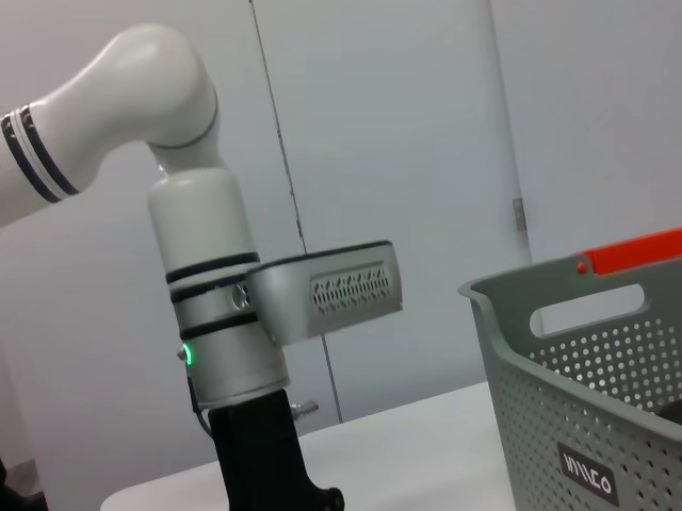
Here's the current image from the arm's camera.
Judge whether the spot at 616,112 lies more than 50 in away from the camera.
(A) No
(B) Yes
(A) No
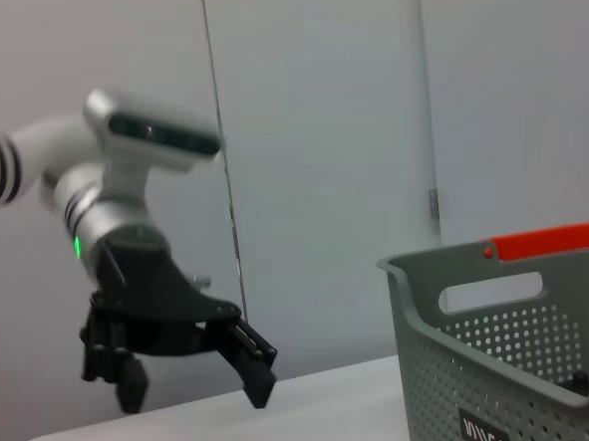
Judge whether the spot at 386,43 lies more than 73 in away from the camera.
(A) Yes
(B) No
(B) No
